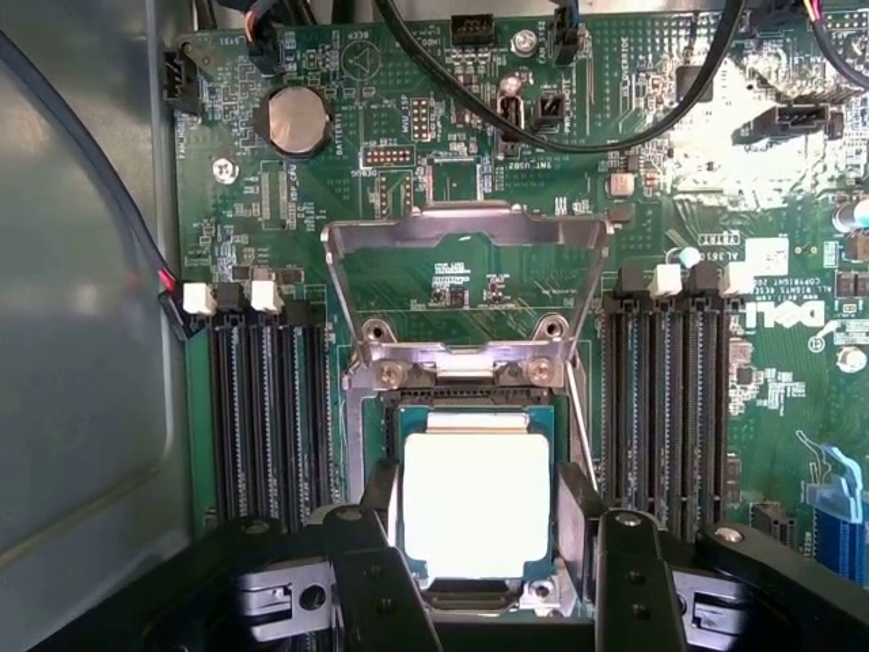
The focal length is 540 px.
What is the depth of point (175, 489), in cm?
17.2
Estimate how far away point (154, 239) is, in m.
0.162
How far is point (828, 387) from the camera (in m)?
0.167
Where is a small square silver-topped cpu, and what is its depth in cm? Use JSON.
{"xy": [477, 501], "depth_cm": 14.4}
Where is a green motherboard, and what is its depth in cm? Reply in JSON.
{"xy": [394, 102], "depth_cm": 16.7}
